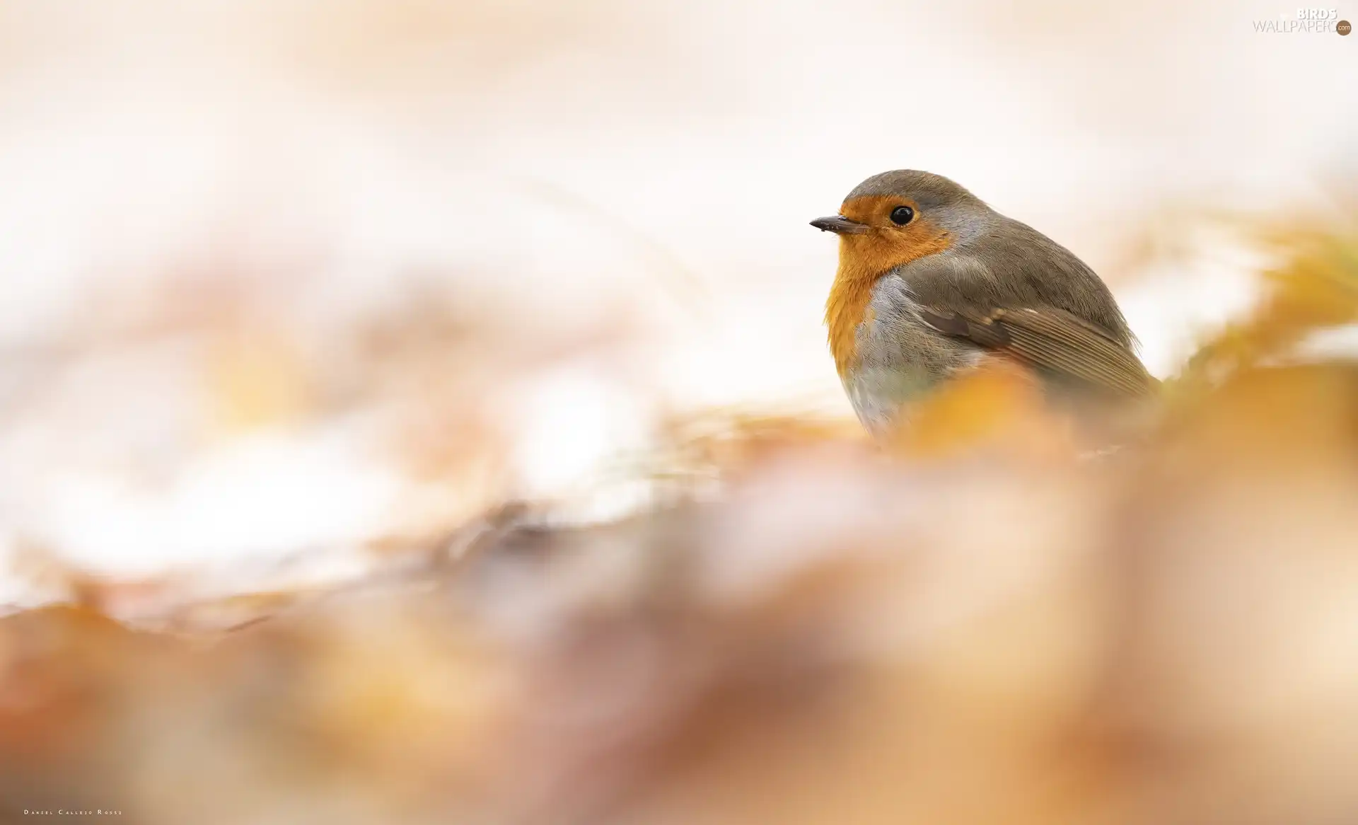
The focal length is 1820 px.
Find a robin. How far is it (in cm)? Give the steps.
Pixel: (960, 301)
Edges: (811, 224), (1153, 379)
Apparent size = sqrt((1153 - 811)^2 + (379 - 224)^2) = 375 px
Actual size ≈ 10.8 cm
Distance = focal length * actual size / apparent size = 1820 * 10.8 / 375 = 52.4 cm
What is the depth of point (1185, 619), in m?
0.291
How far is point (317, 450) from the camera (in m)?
0.421
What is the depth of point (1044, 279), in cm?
52.9
